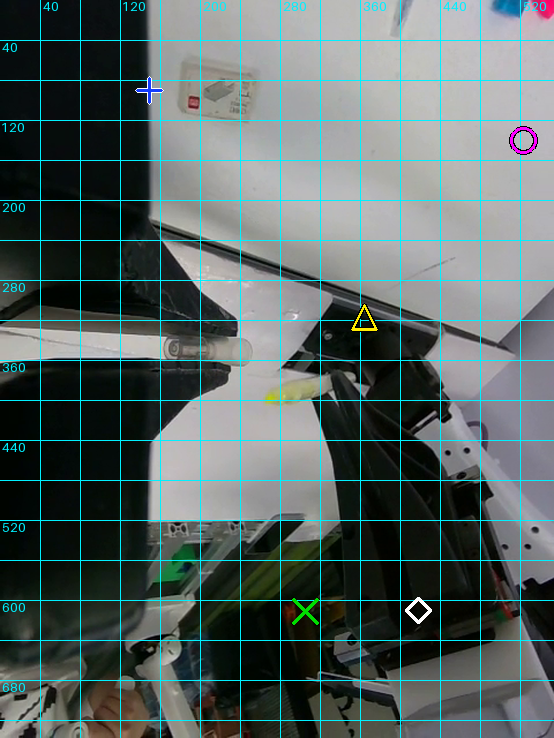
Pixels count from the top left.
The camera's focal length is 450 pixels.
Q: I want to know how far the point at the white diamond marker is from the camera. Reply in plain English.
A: It's 17.7 centimetres away.
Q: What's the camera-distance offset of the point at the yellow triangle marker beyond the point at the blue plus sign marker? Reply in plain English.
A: by 22.4 centimetres
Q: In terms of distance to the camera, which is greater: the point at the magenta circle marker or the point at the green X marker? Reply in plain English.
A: The point at the green X marker lies farther out.
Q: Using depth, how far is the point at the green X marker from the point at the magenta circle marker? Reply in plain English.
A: Somewhere around 469.5 centimetres.
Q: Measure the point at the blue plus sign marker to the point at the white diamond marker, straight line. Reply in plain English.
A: About 36.8 centimetres, straight-line.
